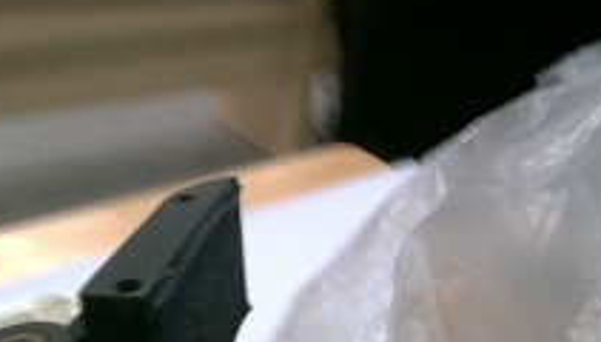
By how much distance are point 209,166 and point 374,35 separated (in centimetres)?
83.5

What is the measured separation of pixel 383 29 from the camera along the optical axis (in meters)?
1.480

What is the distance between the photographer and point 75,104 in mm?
1584

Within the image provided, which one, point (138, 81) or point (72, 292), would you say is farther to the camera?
point (138, 81)

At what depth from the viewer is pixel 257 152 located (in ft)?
7.361

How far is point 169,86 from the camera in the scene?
5.615ft

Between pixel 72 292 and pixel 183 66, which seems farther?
pixel 183 66

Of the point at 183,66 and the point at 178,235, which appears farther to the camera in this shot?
the point at 183,66

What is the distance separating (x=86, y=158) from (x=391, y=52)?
1.139 m

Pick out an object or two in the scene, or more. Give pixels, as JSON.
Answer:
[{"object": "bag", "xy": [571, 266]}]

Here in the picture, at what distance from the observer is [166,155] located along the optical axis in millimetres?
2168

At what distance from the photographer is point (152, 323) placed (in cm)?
7.1

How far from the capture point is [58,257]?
0.478 m

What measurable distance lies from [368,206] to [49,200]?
1.554 meters

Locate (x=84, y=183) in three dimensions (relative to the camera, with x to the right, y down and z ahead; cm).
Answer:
(-64.9, 4.3, 197.5)

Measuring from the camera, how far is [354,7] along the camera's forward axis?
153.2 cm

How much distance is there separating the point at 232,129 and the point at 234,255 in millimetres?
2310

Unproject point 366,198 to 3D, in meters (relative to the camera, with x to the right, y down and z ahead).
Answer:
(0.059, 0.024, 0.542)
